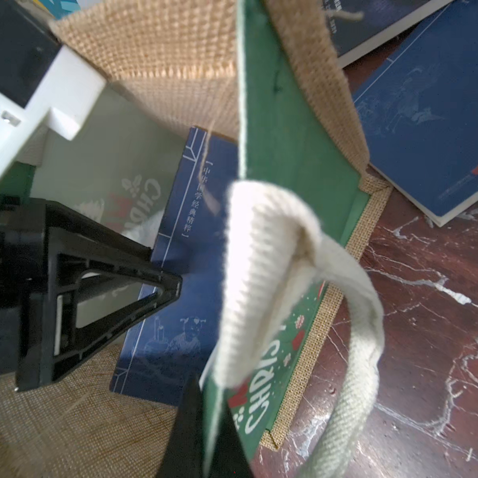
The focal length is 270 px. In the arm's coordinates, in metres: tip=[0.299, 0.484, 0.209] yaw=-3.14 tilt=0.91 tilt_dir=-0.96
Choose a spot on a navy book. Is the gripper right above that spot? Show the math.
Navy book: pixel (169, 344)
Where the gripper would land: (330, 339)
Error right in the image ≈ -0.074 m
Error up in the image ≈ 0.003 m
Image right, in the arm's axes = (cos(yaw), sin(yaw)) = (cos(-3.14), sin(-3.14)) = (-1.000, -0.002)
Image up, in the arm's axes = (-sin(yaw), cos(yaw)) = (0.002, -1.000)
Move = error right · image right + error up · image up = -0.074 · (-1.000, -0.002) + 0.003 · (0.002, -1.000) = (0.074, -0.003) m
Goal = tip + move = (0.299, 0.484) + (0.074, -0.003) = (0.373, 0.481) m
Length of the move = √(0.074² + (-0.003)²) = 0.074 m
Lined up (within 0.02 m)? 0.074 ≥ 0.02, so no
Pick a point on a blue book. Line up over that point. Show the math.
Blue book: pixel (477, 95)
Where the gripper would land: (330, 339)
Error right in the image ≈ 0.121 m
Error up in the image ≈ 0.168 m
Image right, in the arm's axes = (cos(yaw), sin(yaw)) = (cos(-3.14), sin(-3.14)) = (-1.000, -0.002)
Image up, in the arm's axes = (-sin(yaw), cos(yaw)) = (0.002, -1.000)
Move = error right · image right + error up · image up = 0.121 · (-1.000, -0.002) + 0.168 · (0.002, -1.000) = (-0.121, -0.168) m
Goal = tip + move = (0.299, 0.484) + (-0.121, -0.168) = (0.178, 0.316) m
Length of the move = √((-0.121)² + (-0.168)²) = 0.207 m
Lined up before moving (within 0.02 m)? 0.207 ≥ 0.02, so no
